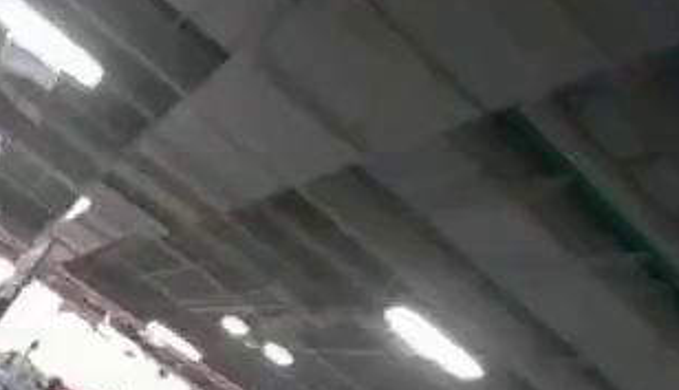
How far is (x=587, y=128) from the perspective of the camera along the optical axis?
3.498 metres

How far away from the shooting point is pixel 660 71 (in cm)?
324.1

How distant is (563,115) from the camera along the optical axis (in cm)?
345.2

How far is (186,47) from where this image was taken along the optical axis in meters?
5.080

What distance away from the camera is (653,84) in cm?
324.6

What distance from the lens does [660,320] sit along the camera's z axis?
14.357 feet

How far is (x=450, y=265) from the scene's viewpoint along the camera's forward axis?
5.381m

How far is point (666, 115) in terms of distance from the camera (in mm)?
3289

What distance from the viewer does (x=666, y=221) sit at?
3.608m
